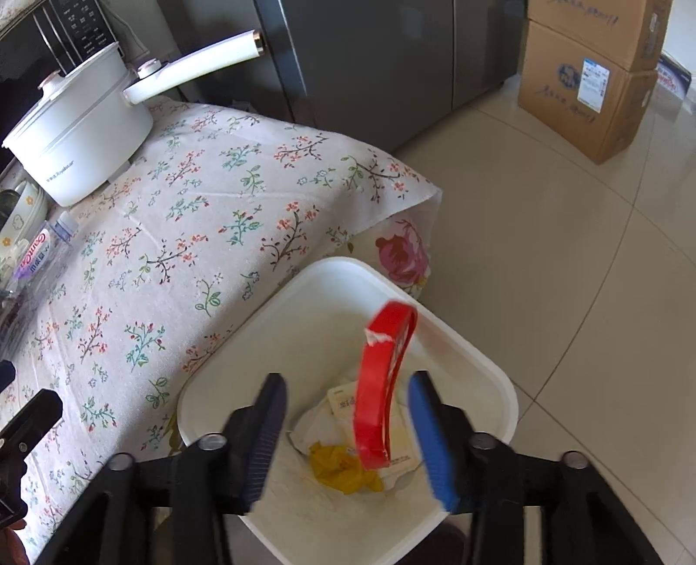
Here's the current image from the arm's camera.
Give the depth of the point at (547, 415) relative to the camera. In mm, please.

393 millimeters

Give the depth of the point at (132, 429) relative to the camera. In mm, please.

188 millimeters

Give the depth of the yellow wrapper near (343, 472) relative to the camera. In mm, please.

380 millimeters

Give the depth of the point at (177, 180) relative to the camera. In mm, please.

309 millimeters

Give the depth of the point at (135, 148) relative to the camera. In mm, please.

352 millimeters

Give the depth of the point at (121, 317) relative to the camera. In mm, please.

231 millimeters

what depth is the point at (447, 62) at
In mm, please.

561 millimeters

